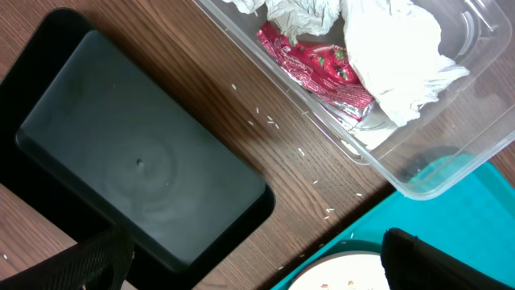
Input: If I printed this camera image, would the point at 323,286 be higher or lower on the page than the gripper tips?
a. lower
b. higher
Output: a.
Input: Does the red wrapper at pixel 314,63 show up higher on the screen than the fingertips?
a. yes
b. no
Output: a.
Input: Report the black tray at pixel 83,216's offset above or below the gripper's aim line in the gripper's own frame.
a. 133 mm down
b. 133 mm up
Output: a.
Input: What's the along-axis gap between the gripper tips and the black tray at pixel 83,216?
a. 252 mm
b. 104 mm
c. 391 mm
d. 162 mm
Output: d.
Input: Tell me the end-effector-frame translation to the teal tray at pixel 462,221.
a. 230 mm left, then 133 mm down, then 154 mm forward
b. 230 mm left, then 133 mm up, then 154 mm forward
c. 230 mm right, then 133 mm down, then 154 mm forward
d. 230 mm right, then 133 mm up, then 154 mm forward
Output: c.
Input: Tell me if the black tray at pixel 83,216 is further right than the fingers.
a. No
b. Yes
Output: a.
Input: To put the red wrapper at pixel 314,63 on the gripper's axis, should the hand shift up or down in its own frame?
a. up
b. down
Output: a.
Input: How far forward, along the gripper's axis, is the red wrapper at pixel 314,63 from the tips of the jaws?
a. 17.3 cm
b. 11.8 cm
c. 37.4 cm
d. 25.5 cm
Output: a.
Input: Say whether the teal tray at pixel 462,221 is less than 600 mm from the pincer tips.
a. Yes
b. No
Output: a.
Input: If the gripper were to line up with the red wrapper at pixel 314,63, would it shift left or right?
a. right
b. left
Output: a.
